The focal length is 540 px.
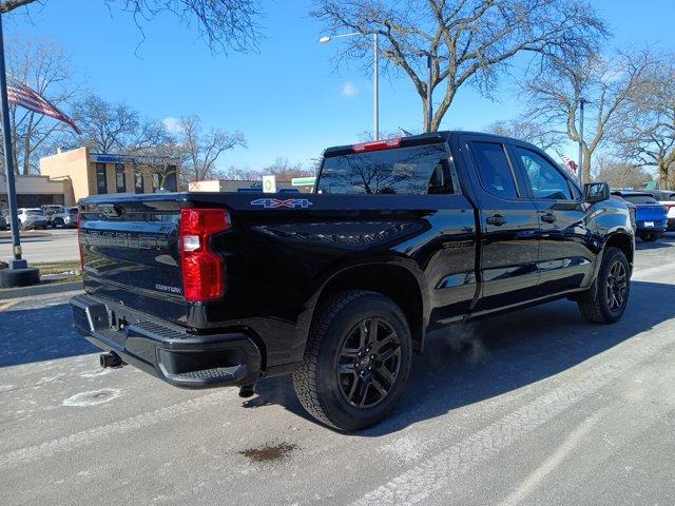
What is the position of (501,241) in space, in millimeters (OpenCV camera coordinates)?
(1347, -91, 4398)

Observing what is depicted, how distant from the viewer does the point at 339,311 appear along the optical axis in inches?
130

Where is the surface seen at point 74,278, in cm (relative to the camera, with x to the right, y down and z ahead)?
(-465, 46, 946)

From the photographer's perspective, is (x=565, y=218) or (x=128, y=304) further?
(x=565, y=218)

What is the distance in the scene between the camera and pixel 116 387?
4395 millimetres

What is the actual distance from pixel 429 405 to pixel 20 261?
8.11 metres

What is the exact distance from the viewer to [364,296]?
11.3 ft

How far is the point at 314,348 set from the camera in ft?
10.6

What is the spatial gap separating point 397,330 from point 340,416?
695mm

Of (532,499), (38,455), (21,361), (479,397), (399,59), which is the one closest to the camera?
(532,499)

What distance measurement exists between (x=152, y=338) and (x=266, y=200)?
97cm

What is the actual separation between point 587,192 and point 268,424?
4.03 metres

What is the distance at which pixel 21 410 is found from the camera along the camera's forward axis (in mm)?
3953

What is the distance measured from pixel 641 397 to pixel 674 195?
2035 centimetres

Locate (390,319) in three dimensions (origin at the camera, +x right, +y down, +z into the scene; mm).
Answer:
(355, 447, 3574)

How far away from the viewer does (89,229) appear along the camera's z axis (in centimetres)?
382

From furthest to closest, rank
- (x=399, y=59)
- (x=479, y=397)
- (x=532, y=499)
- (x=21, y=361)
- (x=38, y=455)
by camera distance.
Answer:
(x=399, y=59) → (x=21, y=361) → (x=479, y=397) → (x=38, y=455) → (x=532, y=499)

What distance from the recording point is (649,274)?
10125mm

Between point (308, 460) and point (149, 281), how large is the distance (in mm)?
1396

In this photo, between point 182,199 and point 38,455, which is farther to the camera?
point 38,455

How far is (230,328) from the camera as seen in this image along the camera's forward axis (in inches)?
112

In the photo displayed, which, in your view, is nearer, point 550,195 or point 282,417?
point 282,417

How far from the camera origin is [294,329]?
3.08 meters
